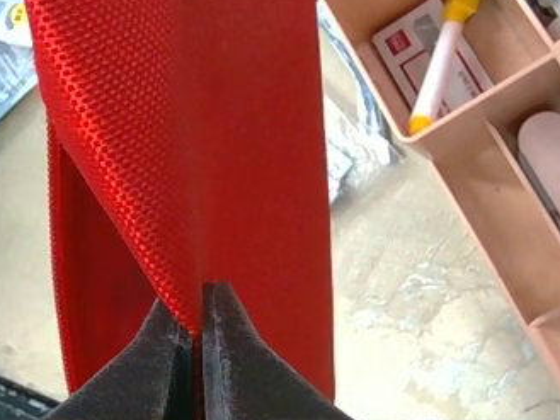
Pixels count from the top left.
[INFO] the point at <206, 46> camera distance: 12.6 cm
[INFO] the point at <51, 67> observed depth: 9.9 cm
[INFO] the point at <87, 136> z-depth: 10.2 cm
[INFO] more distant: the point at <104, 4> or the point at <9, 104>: The point at <9, 104>
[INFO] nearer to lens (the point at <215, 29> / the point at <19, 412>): The point at <215, 29>
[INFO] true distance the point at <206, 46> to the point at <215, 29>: 0.4 cm
